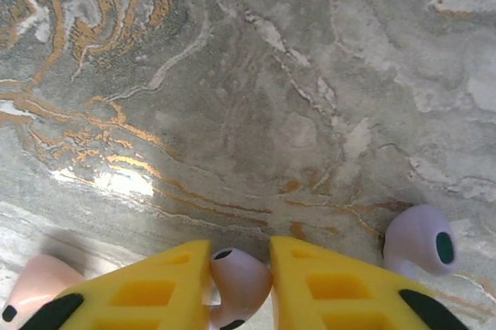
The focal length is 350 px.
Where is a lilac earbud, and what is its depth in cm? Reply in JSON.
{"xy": [419, 237], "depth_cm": 7.8}
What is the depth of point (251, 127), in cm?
8.3
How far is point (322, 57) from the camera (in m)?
0.077
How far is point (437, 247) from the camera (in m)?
0.073
